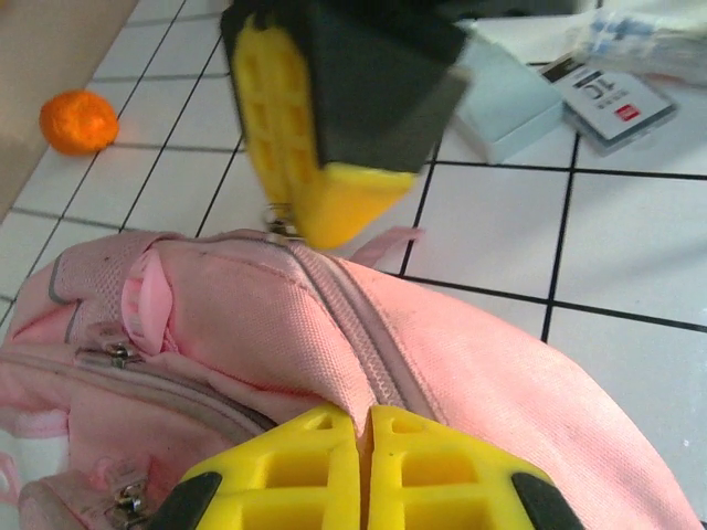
Estimate the distance between the fingertips and the bag located at (156, 350).
Answer: 88 mm
